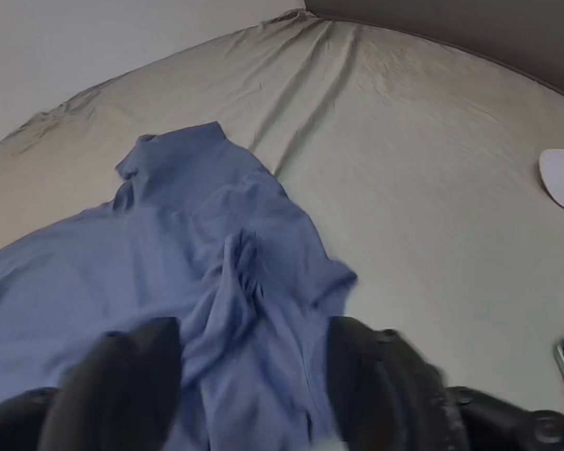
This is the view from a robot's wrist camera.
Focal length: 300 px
**Question:** Next, the distance between the surface at [191, 443] and the surface at [338, 257].
**Answer:** Best guess: 18.0cm.

**Question:** Could you estimate how far the surface at [424, 348] is from the camera?
**Answer:** Its depth is about 18.1cm.

**Question:** Let me check the distance from the surface at [222, 388] to the surface at [334, 34].
**Answer:** Estimated: 82.6cm.

**Question:** If I'm looking through this camera, how far away is the surface at [278, 306]?
**Answer:** The camera is 22.3cm from the surface at [278, 306].

**Question:** Order the surface at [334, 34] and the surface at [191, 443] by distance to the camera: which is closest?
**Answer:** The surface at [191, 443] is closer.

